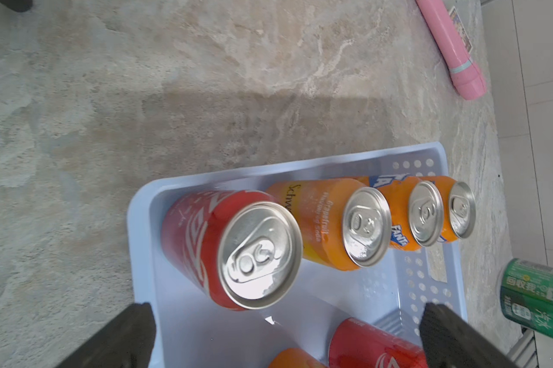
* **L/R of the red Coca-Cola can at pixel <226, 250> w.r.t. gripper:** left
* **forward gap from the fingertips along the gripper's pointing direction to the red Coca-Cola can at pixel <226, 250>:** 0.049 meters
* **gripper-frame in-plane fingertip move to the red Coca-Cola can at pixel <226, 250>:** 0.032 meters left, 0.022 meters down
